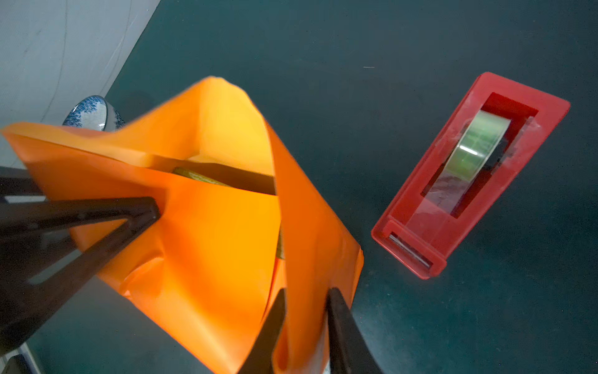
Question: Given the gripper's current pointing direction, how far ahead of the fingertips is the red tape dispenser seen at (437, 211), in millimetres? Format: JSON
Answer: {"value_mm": 70}

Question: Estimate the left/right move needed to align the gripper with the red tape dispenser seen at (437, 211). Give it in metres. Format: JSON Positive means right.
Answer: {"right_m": 0.100}

